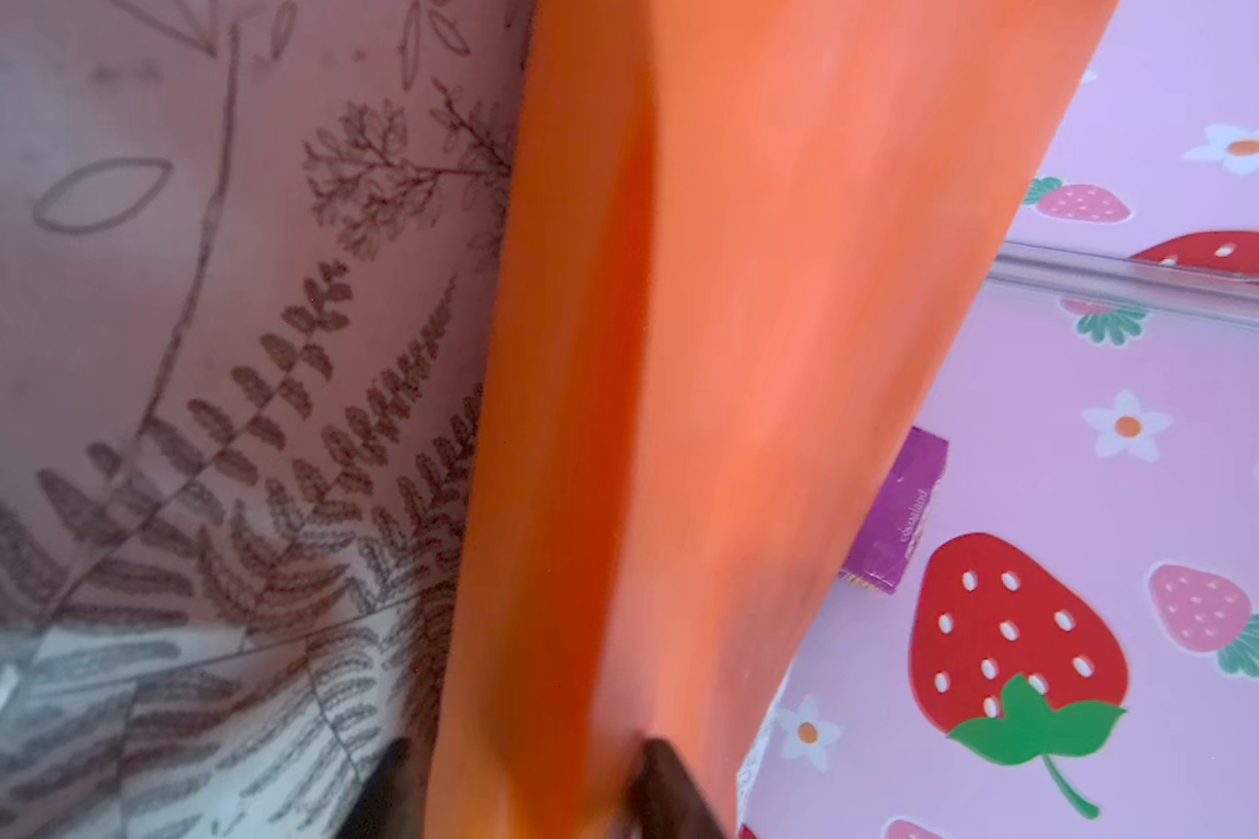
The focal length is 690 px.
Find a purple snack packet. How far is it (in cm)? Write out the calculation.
Pixel: (892, 531)
Opposite edges: (866, 585), (935, 436)
Size in pixels = √((935 - 866)² + (585 - 436)²) = 164 px
Physical size ≈ 12.9 cm
Depth = focal length × physical size / size in pixels = 690 × 12.9 / 164 = 54.3 cm
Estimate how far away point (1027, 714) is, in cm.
60.9
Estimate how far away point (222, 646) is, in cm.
8.7
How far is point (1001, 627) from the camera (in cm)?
63.2
